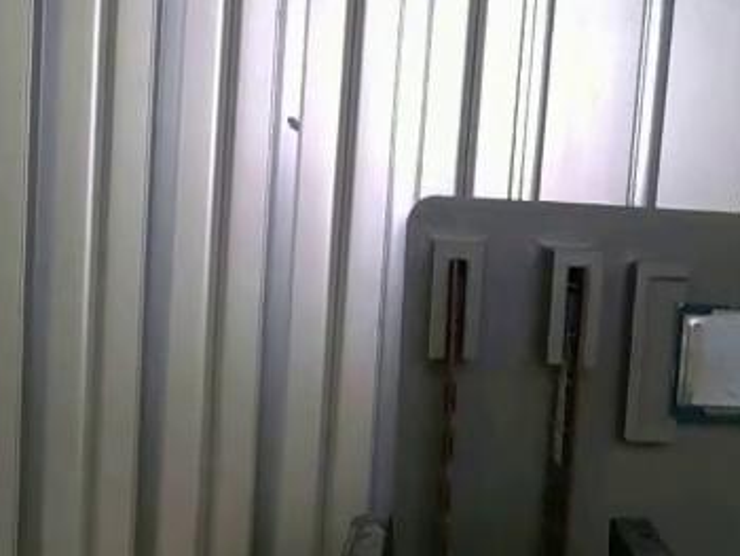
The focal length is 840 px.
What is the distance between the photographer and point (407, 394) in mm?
272

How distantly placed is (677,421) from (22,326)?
0.219 meters

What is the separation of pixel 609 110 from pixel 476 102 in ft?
0.144

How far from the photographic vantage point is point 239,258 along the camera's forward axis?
0.283 m

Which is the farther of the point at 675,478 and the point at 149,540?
the point at 149,540

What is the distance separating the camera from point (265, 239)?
28.2 centimetres

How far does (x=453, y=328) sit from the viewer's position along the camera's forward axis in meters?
0.254

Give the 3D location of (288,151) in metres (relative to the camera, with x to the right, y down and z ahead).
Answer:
(-0.026, -0.041, 0.280)

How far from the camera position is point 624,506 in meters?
0.269

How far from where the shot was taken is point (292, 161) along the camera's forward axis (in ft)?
0.918

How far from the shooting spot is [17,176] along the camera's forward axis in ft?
0.938

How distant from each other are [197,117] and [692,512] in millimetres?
210

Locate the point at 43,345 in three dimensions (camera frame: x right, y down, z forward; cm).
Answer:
(-10.9, 2.3, 28.8)

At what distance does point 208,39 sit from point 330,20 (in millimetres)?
40

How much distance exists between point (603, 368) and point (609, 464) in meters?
0.032

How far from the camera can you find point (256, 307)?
0.283m

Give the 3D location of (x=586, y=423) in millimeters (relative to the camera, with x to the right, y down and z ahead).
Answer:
(71, 48, 268)

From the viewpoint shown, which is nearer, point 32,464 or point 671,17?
point 671,17

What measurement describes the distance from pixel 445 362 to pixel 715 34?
13.9cm

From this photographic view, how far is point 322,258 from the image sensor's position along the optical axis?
11.05 inches
